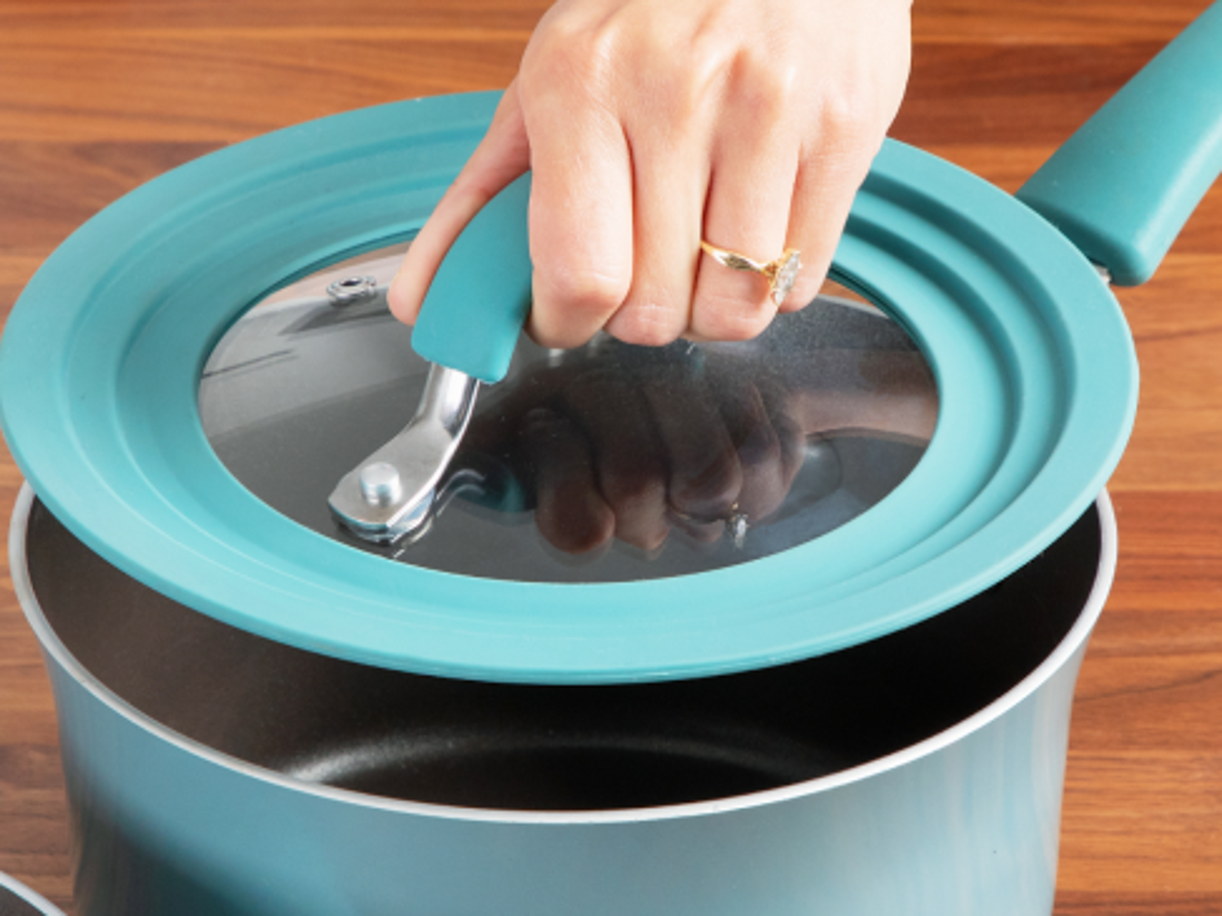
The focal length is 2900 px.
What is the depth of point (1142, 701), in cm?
76.8
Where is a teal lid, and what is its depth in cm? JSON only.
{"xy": [500, 626], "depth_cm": 52.6}
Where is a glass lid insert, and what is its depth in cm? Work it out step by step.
Location: (575, 432)
Endpoints: (199, 417), (922, 447)
Size in the image = sqrt((922 - 199)^2 + (447 - 417)^2) = 724 px
Physical size ≈ 14.7 cm
Distance from the camera = focal length * physical size / size in the image = 2900 * 14.7 / 724 = 58.9 cm
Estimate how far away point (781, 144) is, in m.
0.55
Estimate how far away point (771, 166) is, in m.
0.55
